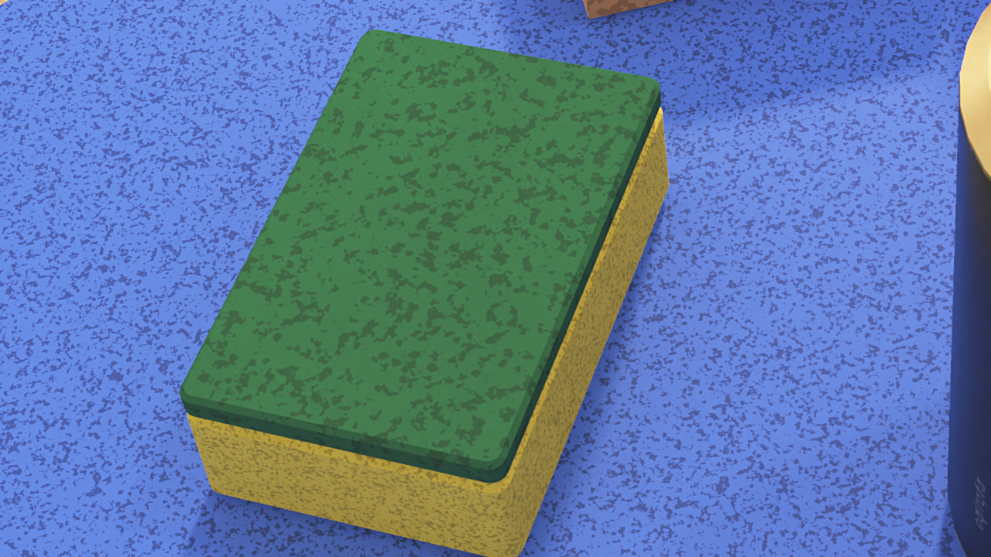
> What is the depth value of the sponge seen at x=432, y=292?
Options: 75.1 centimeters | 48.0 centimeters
48.0 centimeters
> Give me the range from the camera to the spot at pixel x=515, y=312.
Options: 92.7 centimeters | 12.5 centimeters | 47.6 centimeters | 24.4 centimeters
47.6 centimeters
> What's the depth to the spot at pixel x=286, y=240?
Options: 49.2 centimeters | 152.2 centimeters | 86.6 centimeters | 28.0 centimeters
49.2 centimeters
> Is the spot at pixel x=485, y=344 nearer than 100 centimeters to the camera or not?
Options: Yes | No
Yes
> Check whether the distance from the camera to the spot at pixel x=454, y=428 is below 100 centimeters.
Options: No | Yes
Yes
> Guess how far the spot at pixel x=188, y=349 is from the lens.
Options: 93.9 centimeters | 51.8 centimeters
51.8 centimeters
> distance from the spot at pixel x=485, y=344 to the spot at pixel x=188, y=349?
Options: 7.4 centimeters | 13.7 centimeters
7.4 centimeters
